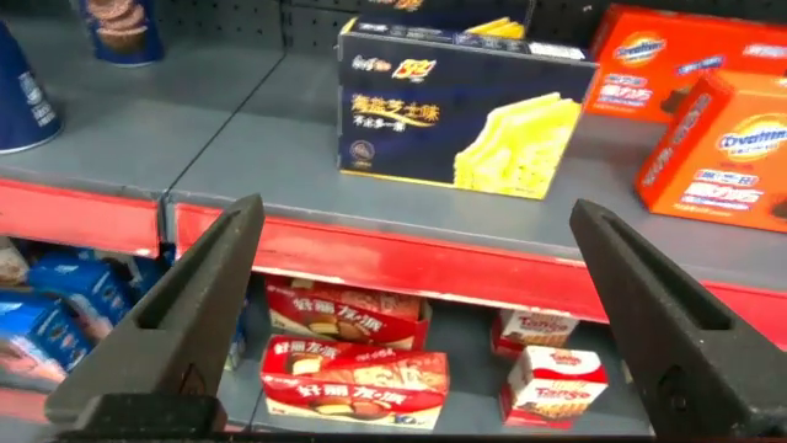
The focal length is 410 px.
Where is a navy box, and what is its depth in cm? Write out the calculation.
Pixel: (440, 87)
Edges: (340, 92), (573, 125)
Size in the image = sqrt((573 - 340)^2 + (125 - 92)^2) = 235 px
Actual size ≈ 17.2 cm
Distance = focal length * actual size / size in the image = 410 * 17.2 / 235 = 30.0 cm
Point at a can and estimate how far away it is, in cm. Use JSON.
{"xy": [121, 37], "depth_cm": 40.6}
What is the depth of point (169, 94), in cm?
39.3
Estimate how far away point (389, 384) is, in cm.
52.1
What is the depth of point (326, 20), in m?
0.478
